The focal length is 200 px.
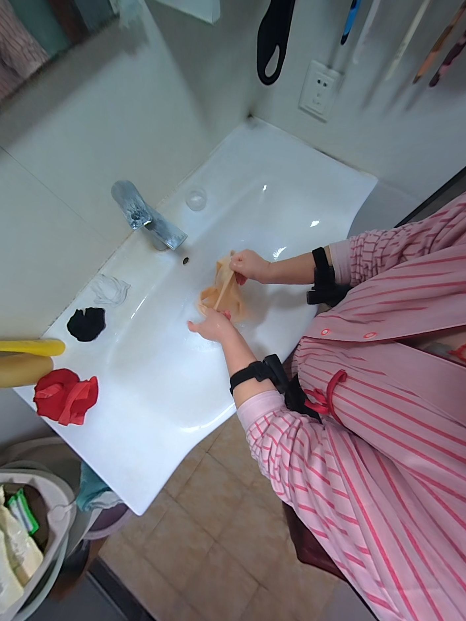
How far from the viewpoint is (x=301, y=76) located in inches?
18.19

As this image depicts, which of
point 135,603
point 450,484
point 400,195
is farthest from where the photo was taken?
point 135,603

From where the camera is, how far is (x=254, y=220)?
61.9 cm

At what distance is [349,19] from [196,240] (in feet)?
1.58

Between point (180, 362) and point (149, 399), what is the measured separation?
11.4 cm

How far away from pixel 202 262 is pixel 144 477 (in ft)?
1.77

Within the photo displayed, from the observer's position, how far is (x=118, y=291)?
18.94 inches

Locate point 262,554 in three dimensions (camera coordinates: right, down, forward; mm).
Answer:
(167, 1362, 1108)

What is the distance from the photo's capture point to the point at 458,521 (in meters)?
0.11

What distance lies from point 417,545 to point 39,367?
2.086 feet

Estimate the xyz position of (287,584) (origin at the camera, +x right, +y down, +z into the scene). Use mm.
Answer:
(291, 1471, 1064)

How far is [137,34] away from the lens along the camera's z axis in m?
0.31

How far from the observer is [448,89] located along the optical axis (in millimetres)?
353

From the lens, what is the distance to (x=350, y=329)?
0.29m

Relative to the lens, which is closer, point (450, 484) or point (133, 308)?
point (450, 484)

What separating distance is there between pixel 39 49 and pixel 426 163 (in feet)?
3.35

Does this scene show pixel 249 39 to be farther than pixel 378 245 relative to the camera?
Yes

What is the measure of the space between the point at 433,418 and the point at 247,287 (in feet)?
1.68

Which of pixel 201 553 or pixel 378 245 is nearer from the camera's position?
pixel 378 245

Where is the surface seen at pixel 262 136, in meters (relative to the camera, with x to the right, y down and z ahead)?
(0.088, -0.523, 0.595)

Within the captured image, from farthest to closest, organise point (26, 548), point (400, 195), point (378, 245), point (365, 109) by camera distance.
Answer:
point (400, 195), point (365, 109), point (26, 548), point (378, 245)

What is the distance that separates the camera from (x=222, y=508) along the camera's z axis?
1168mm

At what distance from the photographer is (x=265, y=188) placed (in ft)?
2.04
